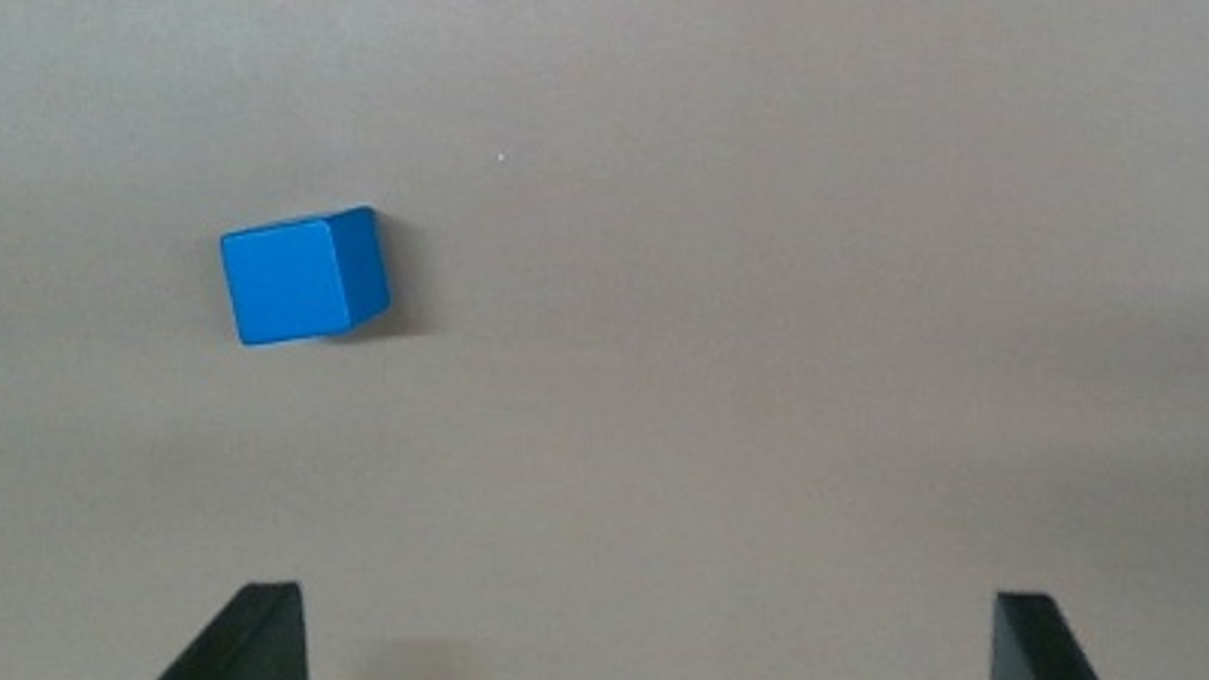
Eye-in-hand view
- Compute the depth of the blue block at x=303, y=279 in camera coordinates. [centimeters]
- About 49.0 centimeters
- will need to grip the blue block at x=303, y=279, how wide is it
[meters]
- About 0.065 meters
